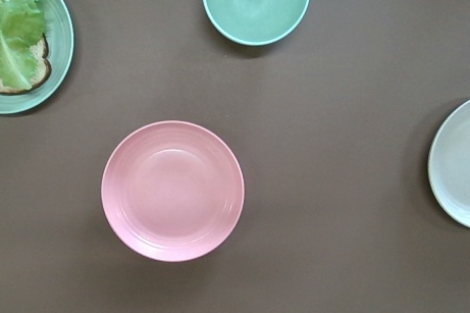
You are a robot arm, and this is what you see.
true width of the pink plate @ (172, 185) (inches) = 8
